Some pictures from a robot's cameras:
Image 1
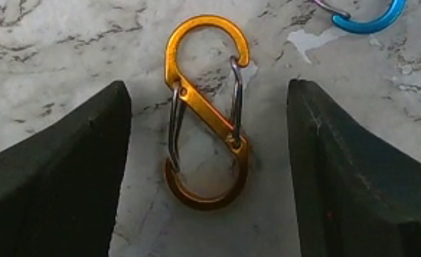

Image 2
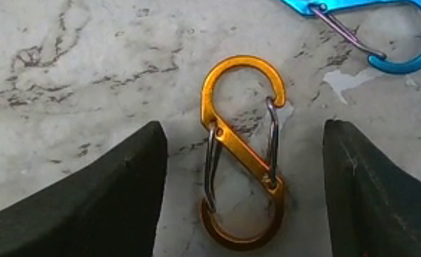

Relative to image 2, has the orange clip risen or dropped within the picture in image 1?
risen
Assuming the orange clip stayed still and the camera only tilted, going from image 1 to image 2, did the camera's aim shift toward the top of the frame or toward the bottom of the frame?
toward the top of the frame
